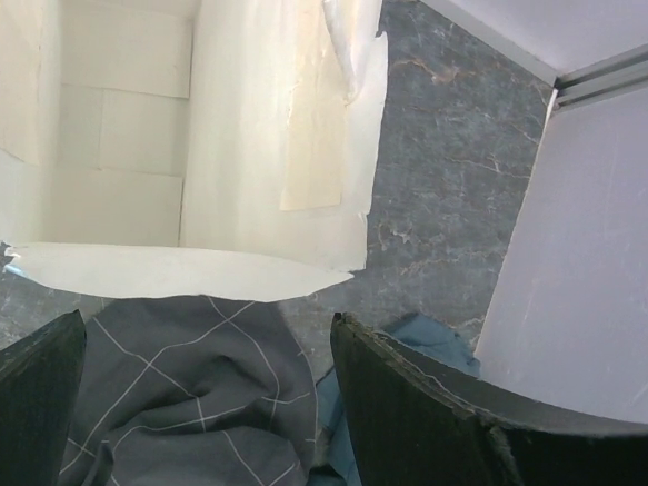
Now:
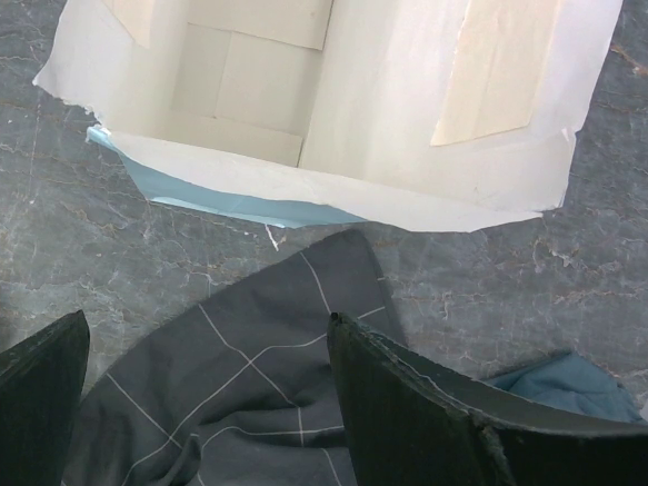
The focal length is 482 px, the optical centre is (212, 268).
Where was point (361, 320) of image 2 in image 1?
[244, 311]
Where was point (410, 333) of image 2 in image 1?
[288, 316]
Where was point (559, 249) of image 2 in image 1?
[398, 229]
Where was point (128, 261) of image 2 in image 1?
[19, 286]
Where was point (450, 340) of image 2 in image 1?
[322, 318]
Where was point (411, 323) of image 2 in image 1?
[288, 307]
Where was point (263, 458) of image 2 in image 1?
[170, 449]
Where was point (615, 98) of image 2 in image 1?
[422, 101]
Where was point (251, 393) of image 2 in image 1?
[154, 392]
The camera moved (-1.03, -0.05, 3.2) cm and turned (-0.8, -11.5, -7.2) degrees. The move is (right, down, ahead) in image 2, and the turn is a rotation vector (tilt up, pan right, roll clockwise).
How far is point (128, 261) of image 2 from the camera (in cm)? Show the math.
Match in image 1: (19, 286)
Lens distortion: small
Corrected for the turn = (19, 286) rotated by (0.8, 11.5, 7.2) degrees = (124, 261)
Shift in x = 124 - 128 = -4 px, too small to triangulate
Estimated depth: about 37.2 cm
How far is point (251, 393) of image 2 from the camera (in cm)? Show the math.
Match in image 1: (154, 392)
Lens distortion: small
Corrected for the turn = (154, 392) rotated by (0.8, 11.5, 7.2) degrees = (236, 382)
Shift in x = 236 - 251 = -15 px
Pixels from centre = 236 - 212 = 24 px
Depth = (focal length * move right - pixels from centre * move ahead) / shift = (482 * (-1.03) - 24 * 3.2) / (-15) = (-496.46 - 76.8) / (-15) = -573.26 / (-15) = 38.2 cm
